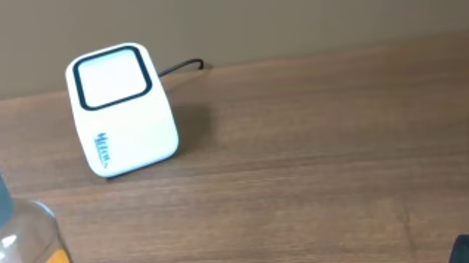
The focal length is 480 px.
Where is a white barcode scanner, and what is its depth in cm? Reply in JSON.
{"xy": [127, 132], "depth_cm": 44.9}
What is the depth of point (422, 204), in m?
0.35
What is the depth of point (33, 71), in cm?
67.9
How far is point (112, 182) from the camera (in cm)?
45.6
